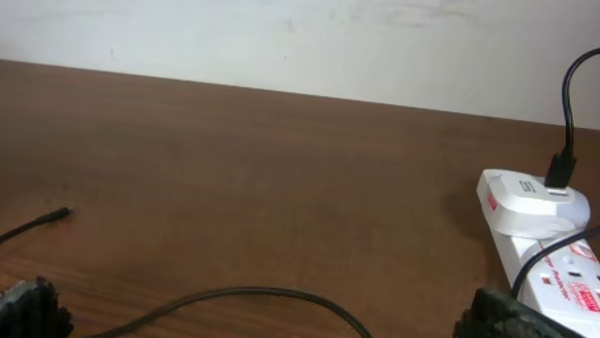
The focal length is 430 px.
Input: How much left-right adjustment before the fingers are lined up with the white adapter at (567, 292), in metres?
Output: 0.202 m to the right.
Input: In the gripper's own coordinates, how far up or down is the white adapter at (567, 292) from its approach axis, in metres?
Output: 0.136 m down.
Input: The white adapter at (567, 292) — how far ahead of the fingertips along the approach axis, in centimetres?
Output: 15.0 cm.
